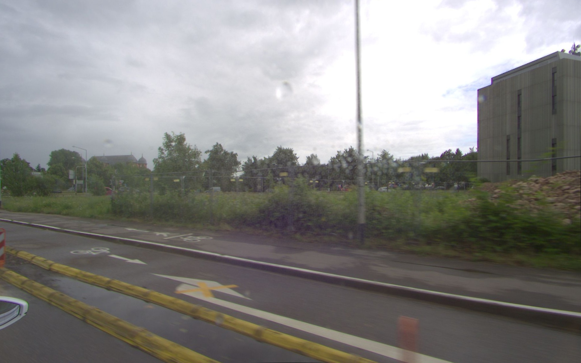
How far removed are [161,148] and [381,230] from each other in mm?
19375

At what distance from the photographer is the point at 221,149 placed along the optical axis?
61625mm

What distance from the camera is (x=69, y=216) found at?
1443 centimetres

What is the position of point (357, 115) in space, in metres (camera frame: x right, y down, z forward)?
(1.59, -1.64, 7.09)

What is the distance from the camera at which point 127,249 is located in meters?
7.50

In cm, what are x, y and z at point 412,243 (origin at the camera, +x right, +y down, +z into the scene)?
(276, 124, 675)

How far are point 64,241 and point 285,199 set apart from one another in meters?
6.44

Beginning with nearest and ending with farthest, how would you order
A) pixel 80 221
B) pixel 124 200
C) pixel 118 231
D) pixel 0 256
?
1. pixel 0 256
2. pixel 118 231
3. pixel 80 221
4. pixel 124 200

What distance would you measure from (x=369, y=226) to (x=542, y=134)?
68129 mm

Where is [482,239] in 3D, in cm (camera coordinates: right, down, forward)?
(410, 109, 636)

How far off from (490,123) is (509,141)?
5.91 metres

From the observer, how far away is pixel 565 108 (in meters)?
53.0

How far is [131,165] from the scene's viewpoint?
14597 mm

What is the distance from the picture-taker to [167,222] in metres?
11.5

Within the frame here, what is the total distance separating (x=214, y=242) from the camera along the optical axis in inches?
310

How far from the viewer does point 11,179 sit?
39.6m

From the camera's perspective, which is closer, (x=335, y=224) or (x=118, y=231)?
(x=335, y=224)

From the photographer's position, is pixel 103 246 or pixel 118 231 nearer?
pixel 103 246

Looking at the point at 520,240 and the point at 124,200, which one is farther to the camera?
the point at 124,200

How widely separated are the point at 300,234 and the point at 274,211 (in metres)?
1.15

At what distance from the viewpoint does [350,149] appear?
67069 mm

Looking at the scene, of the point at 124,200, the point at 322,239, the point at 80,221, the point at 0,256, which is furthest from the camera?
the point at 124,200

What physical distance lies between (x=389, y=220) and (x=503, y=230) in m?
2.43
